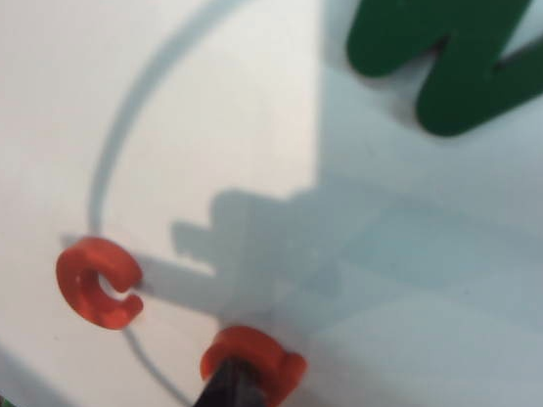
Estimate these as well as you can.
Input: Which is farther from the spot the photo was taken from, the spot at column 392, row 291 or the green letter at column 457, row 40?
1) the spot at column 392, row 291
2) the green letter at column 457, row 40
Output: 1) the spot at column 392, row 291
